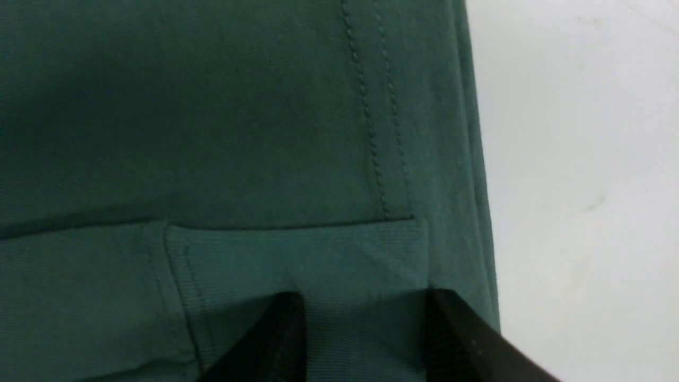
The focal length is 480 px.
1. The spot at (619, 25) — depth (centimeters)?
10.1 centimeters
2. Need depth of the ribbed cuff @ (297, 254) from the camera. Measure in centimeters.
10.4 centimeters
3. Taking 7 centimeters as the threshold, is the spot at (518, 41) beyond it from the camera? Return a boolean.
true
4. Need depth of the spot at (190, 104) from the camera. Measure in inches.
3.7 inches
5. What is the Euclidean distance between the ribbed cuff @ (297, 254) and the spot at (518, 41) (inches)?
2.5 inches
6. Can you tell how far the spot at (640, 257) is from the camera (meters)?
0.125 meters
